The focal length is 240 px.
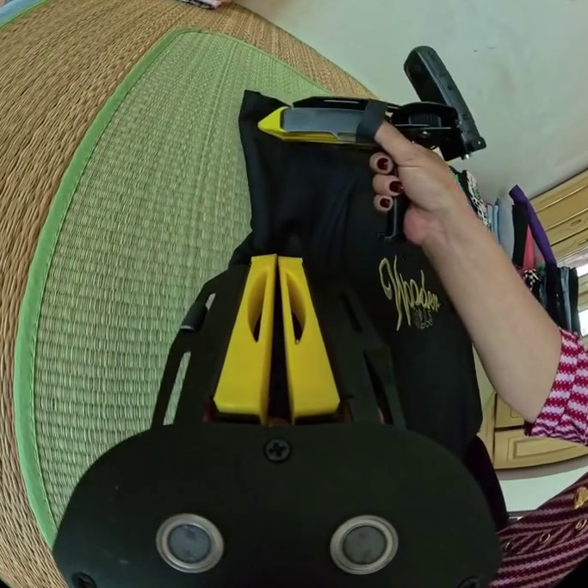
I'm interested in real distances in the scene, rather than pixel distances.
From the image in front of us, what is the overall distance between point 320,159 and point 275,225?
114mm

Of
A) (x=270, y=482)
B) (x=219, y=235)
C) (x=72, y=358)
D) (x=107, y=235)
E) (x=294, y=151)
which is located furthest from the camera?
(x=294, y=151)

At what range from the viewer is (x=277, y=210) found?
0.697 feet

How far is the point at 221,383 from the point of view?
0.224ft

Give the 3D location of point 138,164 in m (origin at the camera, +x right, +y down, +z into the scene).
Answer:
(-0.123, -0.100, 0.148)

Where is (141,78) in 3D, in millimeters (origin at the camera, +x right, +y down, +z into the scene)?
(-159, -222, 156)

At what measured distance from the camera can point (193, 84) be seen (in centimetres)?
19.9

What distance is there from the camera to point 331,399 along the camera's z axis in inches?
2.62

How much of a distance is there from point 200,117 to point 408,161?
207 millimetres

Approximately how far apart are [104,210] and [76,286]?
56mm

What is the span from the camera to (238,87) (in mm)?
244

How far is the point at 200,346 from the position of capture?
78 millimetres

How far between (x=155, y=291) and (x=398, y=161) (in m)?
0.20

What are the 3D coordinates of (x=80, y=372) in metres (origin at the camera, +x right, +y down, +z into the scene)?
(-0.118, 0.048, 0.100)

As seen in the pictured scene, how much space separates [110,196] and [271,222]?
13.4cm

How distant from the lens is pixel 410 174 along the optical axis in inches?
6.57

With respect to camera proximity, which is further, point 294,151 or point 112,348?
point 294,151

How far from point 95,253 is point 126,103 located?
15.5cm

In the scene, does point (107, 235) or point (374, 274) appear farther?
point (374, 274)

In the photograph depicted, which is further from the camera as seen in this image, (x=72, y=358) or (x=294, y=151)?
(x=294, y=151)

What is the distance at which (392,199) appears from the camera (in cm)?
19.0

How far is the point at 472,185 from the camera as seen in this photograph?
914mm

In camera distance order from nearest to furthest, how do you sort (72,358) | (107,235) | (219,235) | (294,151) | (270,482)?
(270,482) → (72,358) → (107,235) → (219,235) → (294,151)
